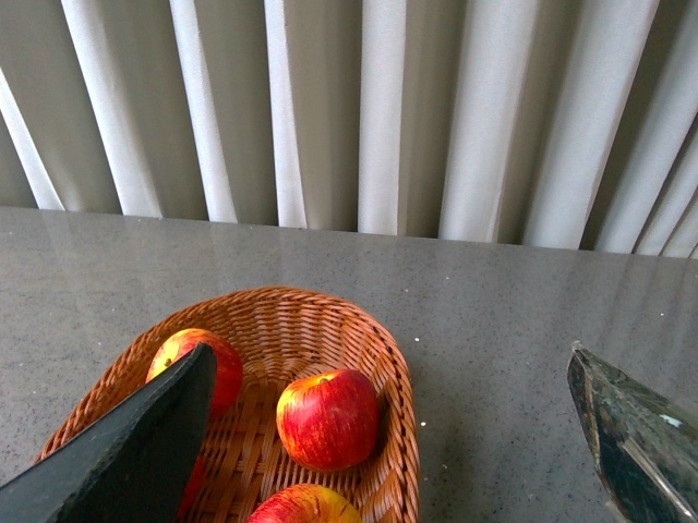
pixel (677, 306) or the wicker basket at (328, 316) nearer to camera The wicker basket at (328, 316)
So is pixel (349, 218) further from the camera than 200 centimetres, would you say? No
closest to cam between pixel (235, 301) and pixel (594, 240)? Pixel (235, 301)
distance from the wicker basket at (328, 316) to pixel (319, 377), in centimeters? 10.6 centimetres
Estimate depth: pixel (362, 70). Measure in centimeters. 56.7 centimetres
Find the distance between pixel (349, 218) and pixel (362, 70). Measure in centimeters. 23.8 centimetres
